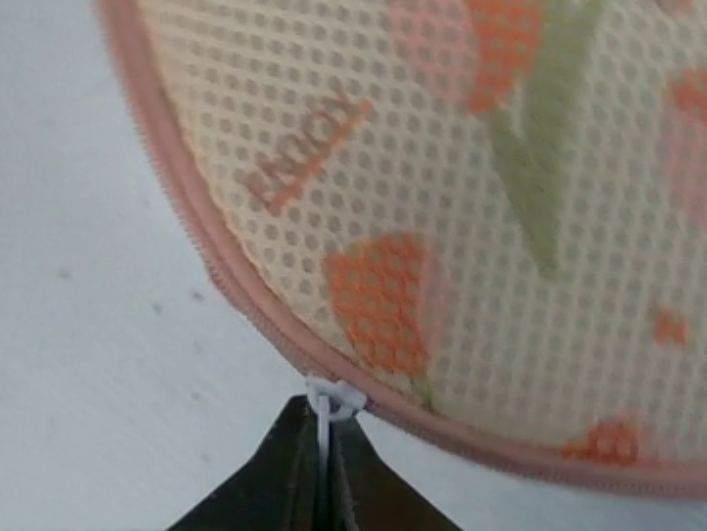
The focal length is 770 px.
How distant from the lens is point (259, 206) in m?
0.122

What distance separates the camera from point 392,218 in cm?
11.9

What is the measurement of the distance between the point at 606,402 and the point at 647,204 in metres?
0.030

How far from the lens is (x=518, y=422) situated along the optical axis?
0.113m

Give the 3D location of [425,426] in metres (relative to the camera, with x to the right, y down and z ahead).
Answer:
(0.011, 0.024, 0.115)

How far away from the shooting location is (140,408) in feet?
0.808

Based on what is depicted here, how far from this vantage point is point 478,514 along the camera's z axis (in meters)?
0.212

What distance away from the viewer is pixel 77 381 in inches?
9.97

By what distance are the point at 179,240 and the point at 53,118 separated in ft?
0.194

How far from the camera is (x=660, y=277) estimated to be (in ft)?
0.375

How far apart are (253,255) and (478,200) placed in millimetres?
36

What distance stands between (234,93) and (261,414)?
12.9cm

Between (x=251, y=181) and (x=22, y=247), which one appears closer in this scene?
(x=251, y=181)

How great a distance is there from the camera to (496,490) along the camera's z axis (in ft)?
0.689

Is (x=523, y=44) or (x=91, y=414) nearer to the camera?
(x=523, y=44)

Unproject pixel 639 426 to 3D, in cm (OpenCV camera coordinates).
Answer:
(4.1, 2.3, 11.1)

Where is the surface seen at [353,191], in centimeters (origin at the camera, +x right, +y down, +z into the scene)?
(0.0, -1.1, 12.0)

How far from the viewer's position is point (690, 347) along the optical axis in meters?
0.113

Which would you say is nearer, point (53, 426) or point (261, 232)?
point (261, 232)

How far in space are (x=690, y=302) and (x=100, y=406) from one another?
0.643ft

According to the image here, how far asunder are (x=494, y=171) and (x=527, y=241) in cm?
1.2
